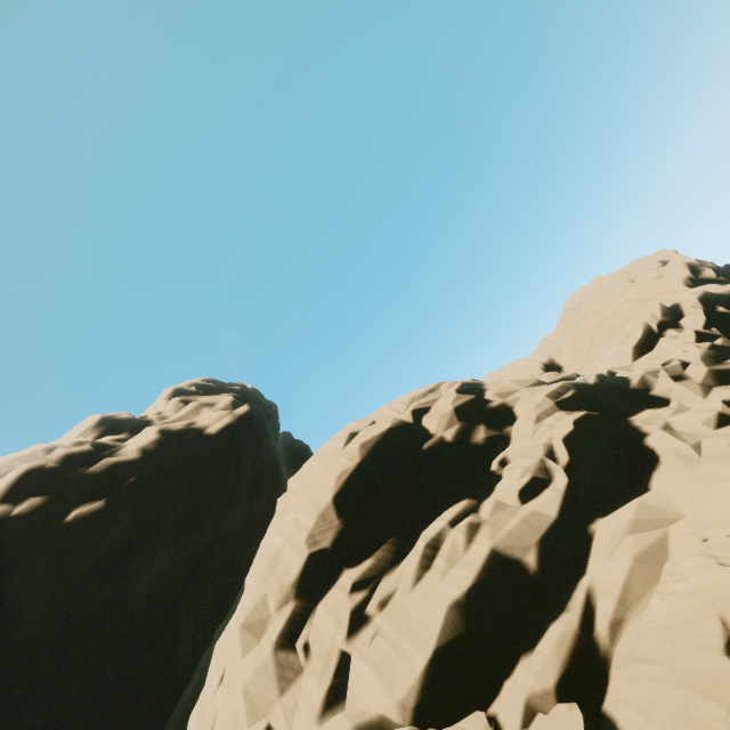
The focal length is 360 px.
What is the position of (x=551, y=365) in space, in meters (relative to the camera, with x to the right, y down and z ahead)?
(17.80, 0.05, 34.84)

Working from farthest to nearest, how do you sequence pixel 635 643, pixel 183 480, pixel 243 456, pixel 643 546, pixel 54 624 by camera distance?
pixel 243 456, pixel 183 480, pixel 54 624, pixel 643 546, pixel 635 643

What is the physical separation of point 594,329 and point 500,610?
88.7 feet

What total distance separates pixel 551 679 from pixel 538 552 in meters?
3.25

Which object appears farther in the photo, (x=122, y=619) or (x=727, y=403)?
(x=122, y=619)

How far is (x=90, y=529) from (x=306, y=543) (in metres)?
17.2

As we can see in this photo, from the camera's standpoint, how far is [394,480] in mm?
13586

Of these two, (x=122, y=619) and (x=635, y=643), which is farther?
(x=122, y=619)

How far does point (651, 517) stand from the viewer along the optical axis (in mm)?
10617

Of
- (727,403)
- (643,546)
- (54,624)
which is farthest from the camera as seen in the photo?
(54,624)

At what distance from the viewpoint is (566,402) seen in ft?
50.6

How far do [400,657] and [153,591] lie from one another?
19.6 metres

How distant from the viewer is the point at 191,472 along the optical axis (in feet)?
85.8

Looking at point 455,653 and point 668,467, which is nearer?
point 455,653

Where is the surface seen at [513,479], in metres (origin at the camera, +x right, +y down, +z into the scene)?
(5.13, 3.95, 12.57)

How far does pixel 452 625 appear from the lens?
8453 mm

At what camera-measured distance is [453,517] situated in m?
11.7

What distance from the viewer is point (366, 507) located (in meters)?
12.7

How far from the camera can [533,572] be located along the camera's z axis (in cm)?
975

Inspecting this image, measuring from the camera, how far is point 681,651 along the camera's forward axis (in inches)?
261

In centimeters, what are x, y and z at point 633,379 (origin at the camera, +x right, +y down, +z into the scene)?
(1204, 64, 1636)

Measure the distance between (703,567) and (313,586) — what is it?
986 centimetres

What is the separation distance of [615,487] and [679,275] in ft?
73.7
